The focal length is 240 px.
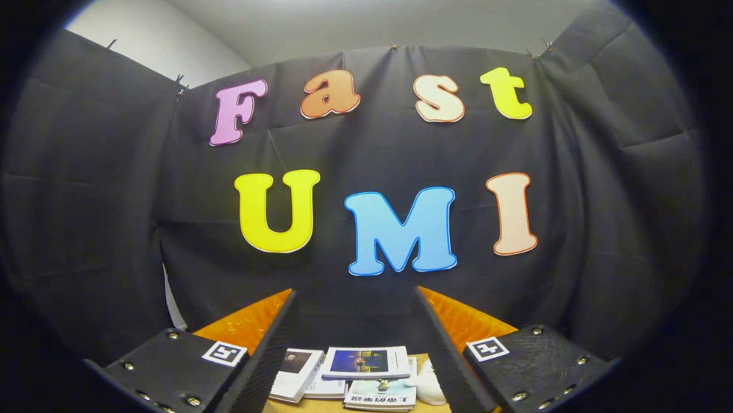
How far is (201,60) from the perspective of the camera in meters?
1.264

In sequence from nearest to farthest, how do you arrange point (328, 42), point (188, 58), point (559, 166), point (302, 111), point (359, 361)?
point (359, 361) < point (559, 166) < point (302, 111) < point (188, 58) < point (328, 42)

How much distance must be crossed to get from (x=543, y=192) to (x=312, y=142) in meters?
0.864

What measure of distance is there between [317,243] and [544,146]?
908mm

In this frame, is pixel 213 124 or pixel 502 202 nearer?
pixel 502 202

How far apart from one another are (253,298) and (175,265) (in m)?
0.464

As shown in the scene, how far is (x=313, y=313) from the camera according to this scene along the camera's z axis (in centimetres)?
77.6

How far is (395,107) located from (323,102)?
28.4 centimetres

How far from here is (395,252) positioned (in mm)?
760

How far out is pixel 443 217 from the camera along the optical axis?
74.6 centimetres

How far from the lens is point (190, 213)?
867 millimetres

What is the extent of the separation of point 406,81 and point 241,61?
2023 mm

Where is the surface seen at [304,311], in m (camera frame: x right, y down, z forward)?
(-0.218, 0.436, 0.779)

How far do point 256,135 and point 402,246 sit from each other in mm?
752

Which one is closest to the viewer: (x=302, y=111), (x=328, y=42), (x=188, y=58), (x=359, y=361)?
(x=359, y=361)

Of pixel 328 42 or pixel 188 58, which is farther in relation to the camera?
pixel 328 42

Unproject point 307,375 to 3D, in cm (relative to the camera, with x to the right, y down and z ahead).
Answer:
(-14.7, 52.2, 47.6)

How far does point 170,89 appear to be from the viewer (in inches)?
35.20

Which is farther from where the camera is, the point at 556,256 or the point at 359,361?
the point at 556,256

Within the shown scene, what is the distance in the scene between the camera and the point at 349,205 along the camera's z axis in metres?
0.797

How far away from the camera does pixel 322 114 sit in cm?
85.4

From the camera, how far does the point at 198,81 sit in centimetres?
128.5

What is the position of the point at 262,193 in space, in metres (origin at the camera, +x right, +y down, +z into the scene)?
(-0.390, -0.051, 0.844)
